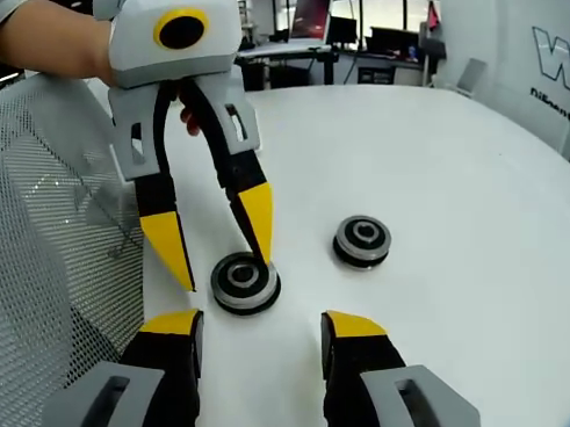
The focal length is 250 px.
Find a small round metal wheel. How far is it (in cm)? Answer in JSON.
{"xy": [245, 284], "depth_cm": 13.7}
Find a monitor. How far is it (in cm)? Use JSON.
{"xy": [310, 22], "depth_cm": 64.1}
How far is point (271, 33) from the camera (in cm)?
420.7
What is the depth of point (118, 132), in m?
0.123
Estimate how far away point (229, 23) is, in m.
0.108
